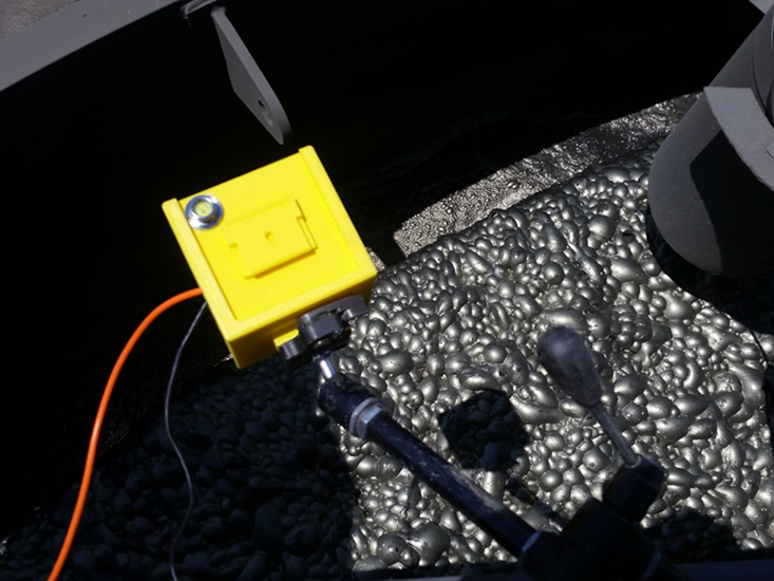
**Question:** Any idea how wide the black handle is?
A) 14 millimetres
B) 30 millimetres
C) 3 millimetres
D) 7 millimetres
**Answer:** B)

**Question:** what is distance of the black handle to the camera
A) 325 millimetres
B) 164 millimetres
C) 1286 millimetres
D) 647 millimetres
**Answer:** D)

